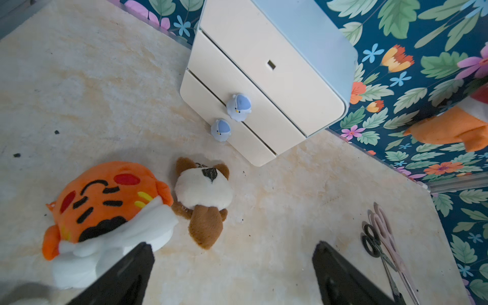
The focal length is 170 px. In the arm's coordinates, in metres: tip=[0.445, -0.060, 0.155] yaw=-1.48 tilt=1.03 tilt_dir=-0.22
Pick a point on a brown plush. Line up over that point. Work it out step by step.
Brown plush: pixel (203, 200)
Where the gripper would land: (182, 249)
Error right in the image ~ 0.009 m
Error up in the image ~ 0.048 m
Image right, in the arm's axes = (cos(yaw), sin(yaw)) = (cos(-1.48), sin(-1.48)) = (0.091, -0.996)
Image up, in the arm's axes = (-sin(yaw), cos(yaw)) = (0.996, 0.091)
Move = error right * image right + error up * image up = 0.009 * (0.091, -0.996) + 0.048 * (0.996, 0.091) = (0.049, -0.005) m
Target = tip + move = (0.445, -0.060) + (0.049, -0.005) = (0.494, -0.065) m
Length of the move = sqrt(0.049**2 + (-0.005)**2) = 0.049 m
Lined up before moving (within 0.02 m)? 0.049 >= 0.02, so no
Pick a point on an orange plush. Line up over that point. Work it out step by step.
Orange plush: pixel (105, 200)
Where the gripper would land: (182, 249)
Error right in the image ~ -0.080 m
Error up in the image ~ 0.033 m
Image right, in the arm's axes = (cos(yaw), sin(yaw)) = (cos(-1.48), sin(-1.48)) = (0.091, -0.996)
Image up, in the arm's axes = (-sin(yaw), cos(yaw)) = (0.996, 0.091)
Move = error right * image right + error up * image up = -0.080 * (0.091, -0.996) + 0.033 * (0.996, 0.091) = (0.026, 0.083) m
Target = tip + move = (0.445, -0.060) + (0.026, 0.083) = (0.471, 0.023) m
Length of the move = sqrt(0.026**2 + 0.083**2) = 0.087 m
Lined up before moving (within 0.02 m)? 0.087 >= 0.02, so no
